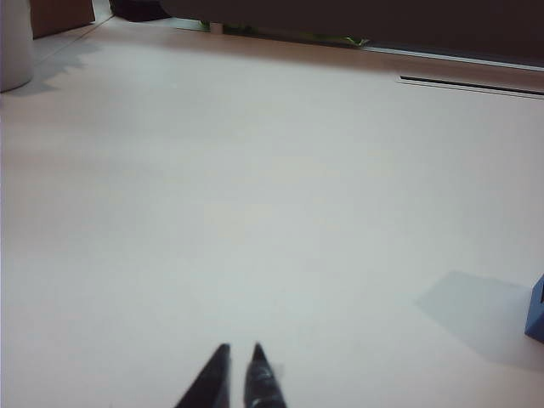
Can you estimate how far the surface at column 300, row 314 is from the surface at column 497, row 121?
448 millimeters
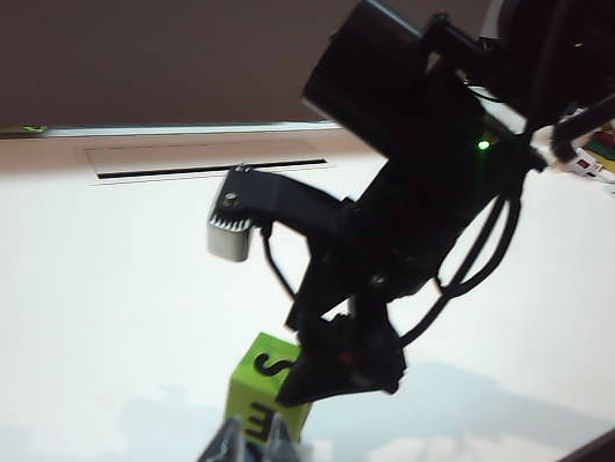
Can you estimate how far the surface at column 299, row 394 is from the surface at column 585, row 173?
1033 millimeters
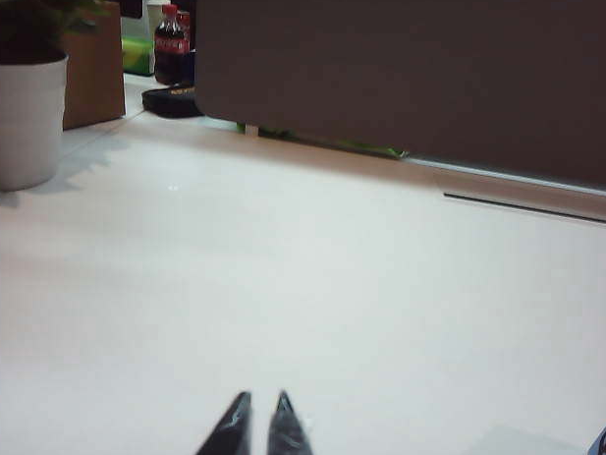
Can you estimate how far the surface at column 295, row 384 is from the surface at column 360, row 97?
551 millimeters
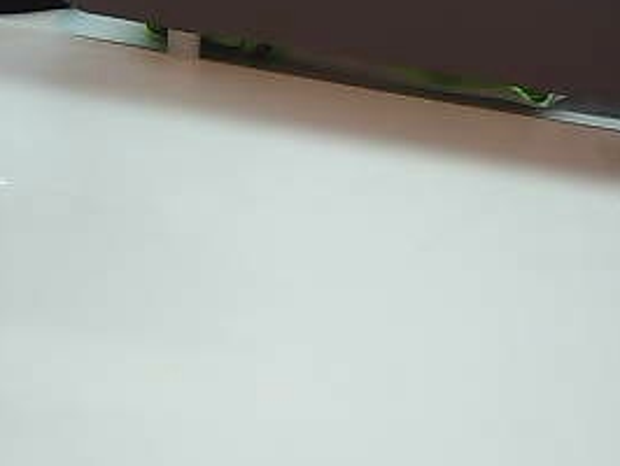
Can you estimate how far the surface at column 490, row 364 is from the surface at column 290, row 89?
370 millimeters
